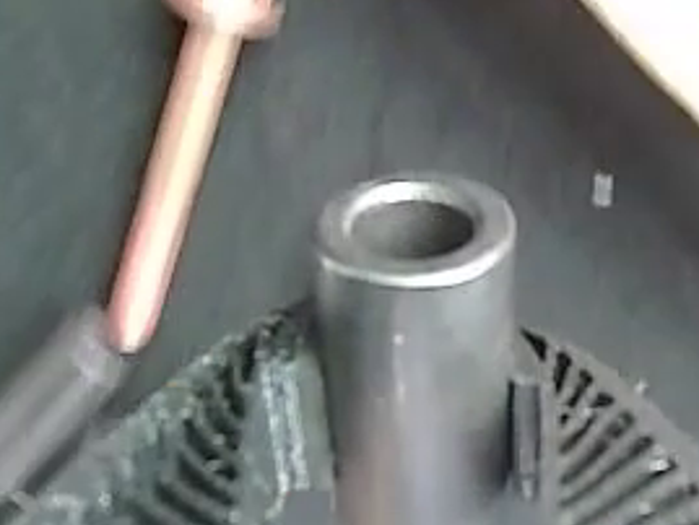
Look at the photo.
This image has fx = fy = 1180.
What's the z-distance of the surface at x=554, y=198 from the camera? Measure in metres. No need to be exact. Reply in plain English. The camera is separated from the surface at x=554, y=198 by 0.24 metres.
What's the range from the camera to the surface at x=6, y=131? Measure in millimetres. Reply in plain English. Seen from the camera, the surface at x=6, y=131 lies at a depth of 241 millimetres.
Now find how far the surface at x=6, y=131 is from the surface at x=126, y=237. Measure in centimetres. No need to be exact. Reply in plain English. distance from the surface at x=126, y=237 to the surface at x=6, y=131 is roughly 3 centimetres
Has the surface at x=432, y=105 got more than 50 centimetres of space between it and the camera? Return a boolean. False
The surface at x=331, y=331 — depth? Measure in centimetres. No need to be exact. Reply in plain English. From the viewpoint of this photo, the surface at x=331, y=331 is 12 centimetres away.
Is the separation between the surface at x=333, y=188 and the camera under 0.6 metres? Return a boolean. True
